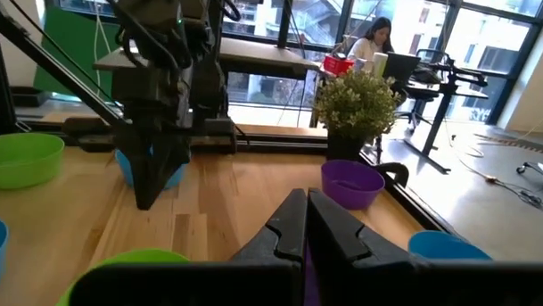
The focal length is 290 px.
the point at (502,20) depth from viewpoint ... 388.4 cm
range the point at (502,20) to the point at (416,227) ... 494.9 cm
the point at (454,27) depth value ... 374.9 cm
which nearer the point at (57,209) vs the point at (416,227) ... the point at (57,209)
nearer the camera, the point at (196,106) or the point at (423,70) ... the point at (196,106)
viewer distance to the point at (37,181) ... 44.5 cm
